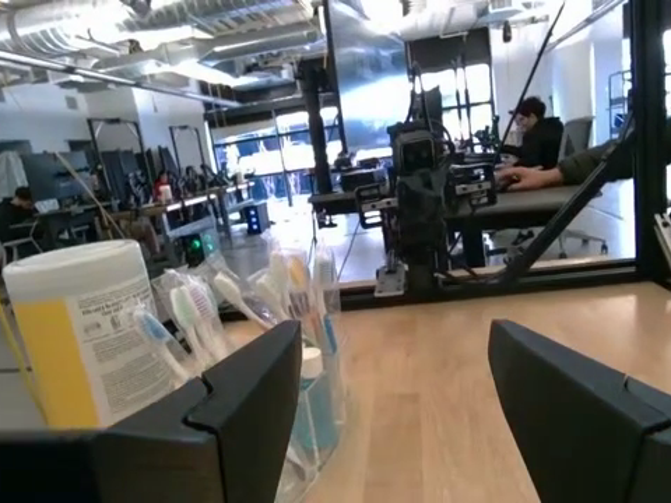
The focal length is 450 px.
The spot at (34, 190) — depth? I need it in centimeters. Close to 439.7 centimeters.
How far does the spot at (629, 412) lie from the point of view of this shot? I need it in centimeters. 6.0 centimeters from the camera.
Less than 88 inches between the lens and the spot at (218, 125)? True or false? False
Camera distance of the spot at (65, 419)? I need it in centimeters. Around 38.1 centimeters.
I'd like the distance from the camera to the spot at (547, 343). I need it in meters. I'd say 0.089 meters.
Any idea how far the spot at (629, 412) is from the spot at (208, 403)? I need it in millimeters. roughly 59 millimeters
